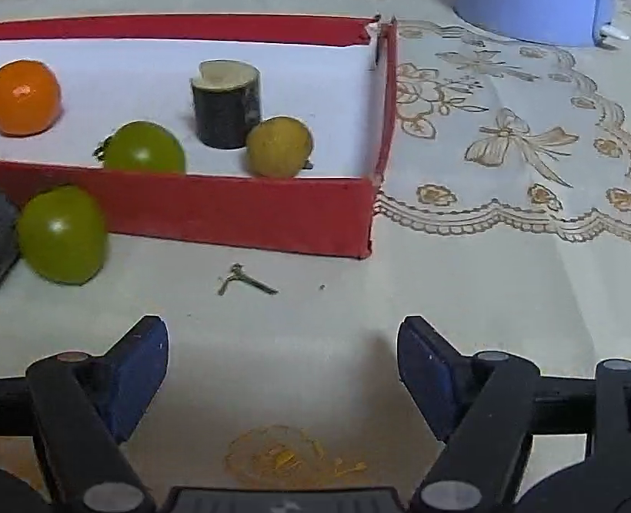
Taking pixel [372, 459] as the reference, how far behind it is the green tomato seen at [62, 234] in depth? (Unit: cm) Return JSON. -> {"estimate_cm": 3.8}
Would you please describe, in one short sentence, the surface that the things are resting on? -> They are on a table covered with a pale cloth that has a decorative gold floral pattern.
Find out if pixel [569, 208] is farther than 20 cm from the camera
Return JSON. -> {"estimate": true}
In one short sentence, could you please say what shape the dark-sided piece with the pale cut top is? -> It is shaped like a short, upright cylinder.
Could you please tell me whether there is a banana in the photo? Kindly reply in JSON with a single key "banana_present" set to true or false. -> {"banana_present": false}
